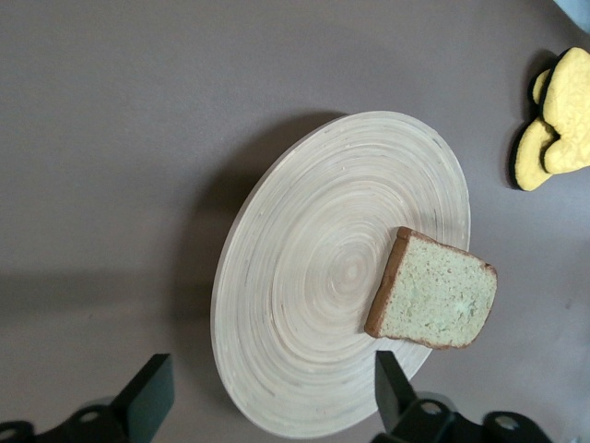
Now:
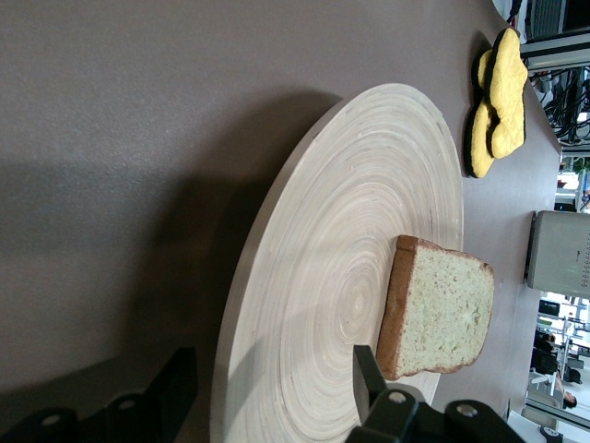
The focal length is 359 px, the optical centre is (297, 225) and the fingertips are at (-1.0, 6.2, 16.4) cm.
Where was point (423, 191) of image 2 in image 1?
[426, 193]
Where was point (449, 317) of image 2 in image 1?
[439, 301]
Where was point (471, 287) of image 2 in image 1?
[468, 281]
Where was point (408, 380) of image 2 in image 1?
[392, 343]
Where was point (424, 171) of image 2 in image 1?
[425, 177]
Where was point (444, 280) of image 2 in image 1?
[437, 269]
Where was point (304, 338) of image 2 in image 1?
[296, 281]
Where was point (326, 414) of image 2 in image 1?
[312, 344]
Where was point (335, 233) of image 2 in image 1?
[329, 214]
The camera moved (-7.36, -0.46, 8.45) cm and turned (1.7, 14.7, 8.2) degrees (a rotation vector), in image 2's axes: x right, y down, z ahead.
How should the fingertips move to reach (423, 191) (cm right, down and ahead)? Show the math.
Match in image 1: (426, 193)
Lens distortion: small
With the camera's turn undone = (426, 193) rotated by (-1.7, -14.7, -8.2) degrees = (324, 194)
Parallax in x = 324 - 423 = -99 px
Pixels from centre = 324 - 297 = 27 px
Depth = (focal length · move right - pixels from centre · move ahead) / parallax = (359 · (-7.36) - 27 · 8.45) / (-99) = (-2642.24 - 228.15) / (-99) = -2870.39 / (-99) = 29.0 cm
Right of the camera = (x - centre x) · depth / focal length = (423 - 297) · 29.0 / 359 = 10.2 cm
Down from the camera = (y - centre y) · depth / focal length = (191 - 225) · 29.0 / 359 = -2.7 cm
From the fingertips = (right, down, depth) - fingertips = (10.2, -2.7, 29.0) - (-1.0, 6.2, 16.4) = (11.2, -8.9, 12.6) cm
If I closed now, would that point be between the fingertips? no
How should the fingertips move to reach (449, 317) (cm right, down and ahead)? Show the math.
Match in image 1: (439, 301)
Lens distortion: small
With the camera's turn undone = (439, 301) rotated by (-1.7, -14.7, -8.2) degrees = (350, 293)
Parallax in x = 350 - 449 = -99 px
Pixels from centre = 350 - 297 = 53 px
Depth = (focal length · move right - pixels from centre · move ahead) / parallax = (359 · (-7.36) - 53 · 8.45) / (-99) = (-2642.24 - 447.85) / (-99) = -3090.09 / (-99) = 31.2 cm
Right of the camera = (x - centre x) · depth / focal length = (449 - 297) · 31.2 / 359 = 13.2 cm
Down from the camera = (y - centre y) · depth / focal length = (317 - 225) · 31.2 / 359 = 8.0 cm
From the fingertips = (right, down, depth) - fingertips = (13.2, 8.0, 31.2) - (-1.0, 6.2, 16.4) = (14.2, 1.8, 14.8) cm
If I closed now, would that point be between the fingertips? no
